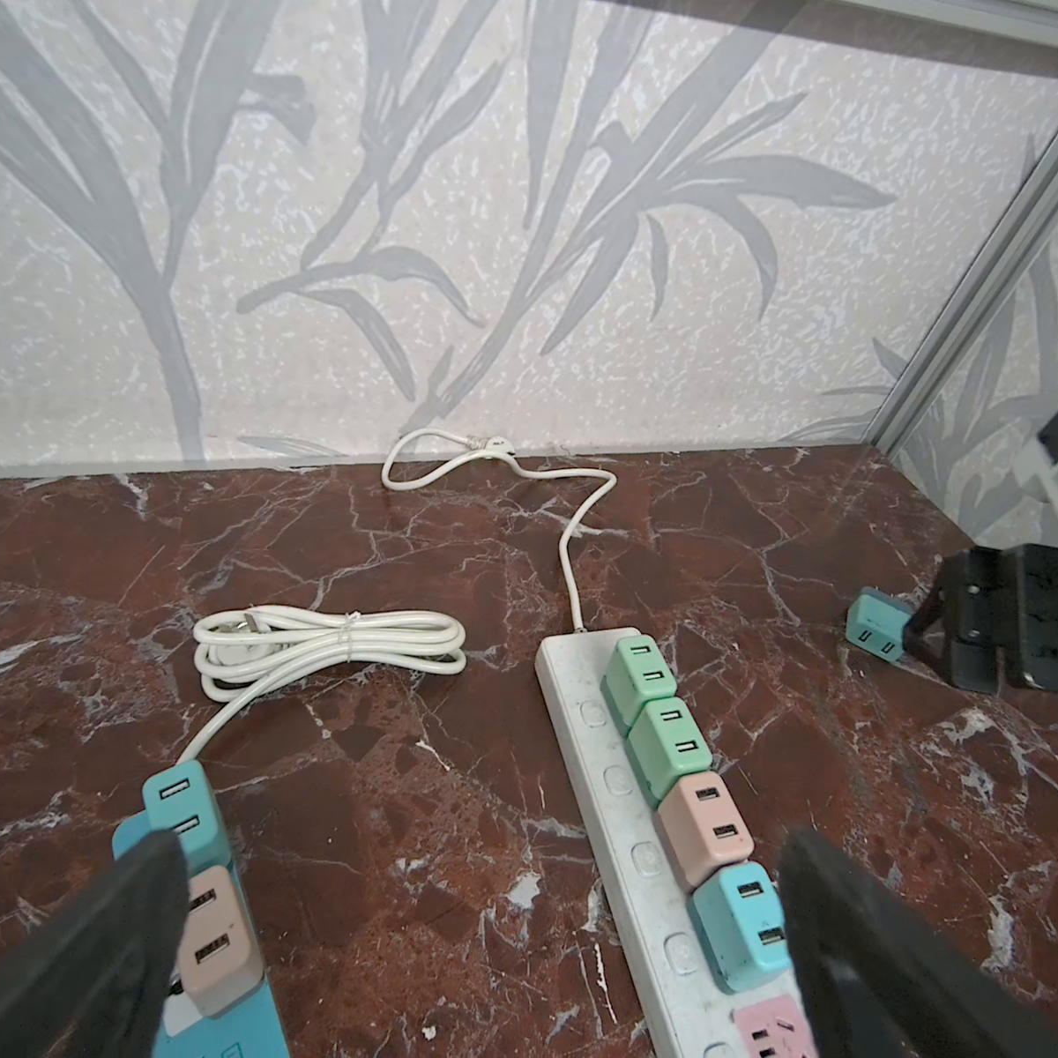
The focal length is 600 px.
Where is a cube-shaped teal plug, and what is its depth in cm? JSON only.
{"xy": [671, 755], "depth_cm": 32.2}
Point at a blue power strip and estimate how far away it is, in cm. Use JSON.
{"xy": [248, 1023], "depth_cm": 25.7}
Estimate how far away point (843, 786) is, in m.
0.408
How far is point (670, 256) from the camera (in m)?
0.562
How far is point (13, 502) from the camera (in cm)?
48.3
